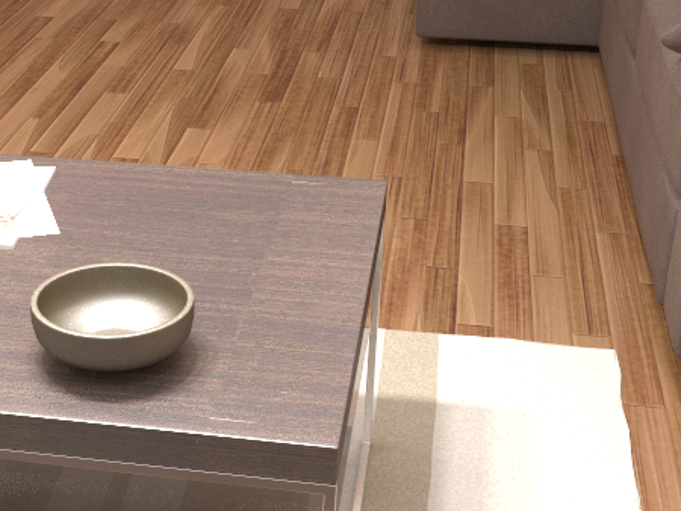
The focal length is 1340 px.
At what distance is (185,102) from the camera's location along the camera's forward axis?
14.5ft

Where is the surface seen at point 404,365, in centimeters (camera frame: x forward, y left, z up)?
(291, -14, -24)

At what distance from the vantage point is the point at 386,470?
8.34 ft

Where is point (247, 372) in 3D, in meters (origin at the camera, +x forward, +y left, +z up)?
(1.77, 0.12, -0.16)

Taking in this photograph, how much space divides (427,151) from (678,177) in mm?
1186

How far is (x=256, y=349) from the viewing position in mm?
1827

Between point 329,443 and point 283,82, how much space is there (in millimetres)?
3112

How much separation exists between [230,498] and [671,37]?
5.21 feet

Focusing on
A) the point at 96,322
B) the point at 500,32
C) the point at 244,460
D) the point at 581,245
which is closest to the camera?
the point at 244,460

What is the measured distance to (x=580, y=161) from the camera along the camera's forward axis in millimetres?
4048

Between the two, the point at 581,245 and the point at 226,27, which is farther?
the point at 226,27

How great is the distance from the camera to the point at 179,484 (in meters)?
2.03

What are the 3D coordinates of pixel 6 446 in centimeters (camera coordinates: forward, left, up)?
(167, 42, -24)

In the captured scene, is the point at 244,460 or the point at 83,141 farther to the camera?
the point at 83,141

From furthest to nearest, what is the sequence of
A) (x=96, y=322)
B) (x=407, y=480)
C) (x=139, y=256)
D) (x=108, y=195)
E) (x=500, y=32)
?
(x=500, y=32) → (x=407, y=480) → (x=108, y=195) → (x=139, y=256) → (x=96, y=322)

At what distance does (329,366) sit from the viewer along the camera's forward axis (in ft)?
5.90

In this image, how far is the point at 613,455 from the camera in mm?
2633

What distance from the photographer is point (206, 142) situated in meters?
4.08

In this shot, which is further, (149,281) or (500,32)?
(500,32)

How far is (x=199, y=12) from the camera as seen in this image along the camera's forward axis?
538 cm

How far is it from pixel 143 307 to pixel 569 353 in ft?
4.51

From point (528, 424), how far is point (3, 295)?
1.20m

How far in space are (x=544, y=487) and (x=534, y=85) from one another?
7.81ft
